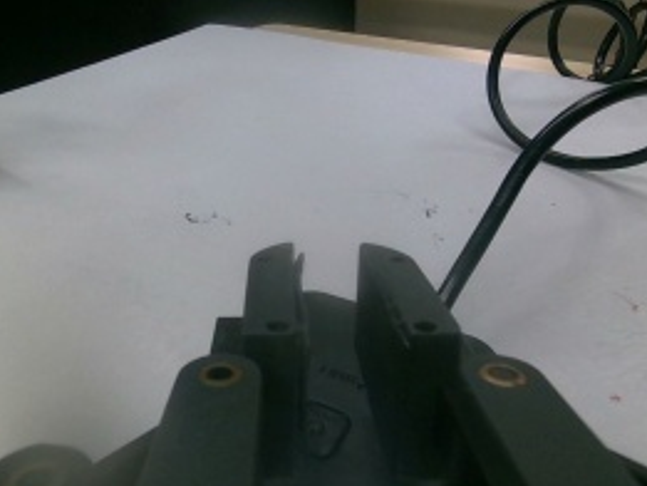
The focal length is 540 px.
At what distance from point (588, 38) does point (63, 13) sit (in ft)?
4.195

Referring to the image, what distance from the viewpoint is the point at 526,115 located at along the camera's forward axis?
382 millimetres

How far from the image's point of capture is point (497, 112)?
0.346 metres

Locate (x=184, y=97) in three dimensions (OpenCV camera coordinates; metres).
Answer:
(-0.121, -0.126, 0.462)

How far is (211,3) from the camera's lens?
1.015m

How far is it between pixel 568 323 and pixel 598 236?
0.065 metres

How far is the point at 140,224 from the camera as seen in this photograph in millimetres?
297

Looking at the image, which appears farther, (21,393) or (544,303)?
(544,303)

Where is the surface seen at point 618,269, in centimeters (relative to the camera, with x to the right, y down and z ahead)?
(12.7, 1.1, 24.4)

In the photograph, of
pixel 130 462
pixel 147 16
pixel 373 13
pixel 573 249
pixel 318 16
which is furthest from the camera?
pixel 373 13

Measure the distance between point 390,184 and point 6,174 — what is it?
0.264 metres

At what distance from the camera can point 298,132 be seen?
384 mm

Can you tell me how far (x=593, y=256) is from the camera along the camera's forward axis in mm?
252

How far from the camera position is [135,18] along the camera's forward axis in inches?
34.90

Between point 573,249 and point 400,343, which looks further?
point 573,249

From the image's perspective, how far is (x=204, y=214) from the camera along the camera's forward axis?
0.302 meters

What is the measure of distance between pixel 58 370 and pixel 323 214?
0.499 ft
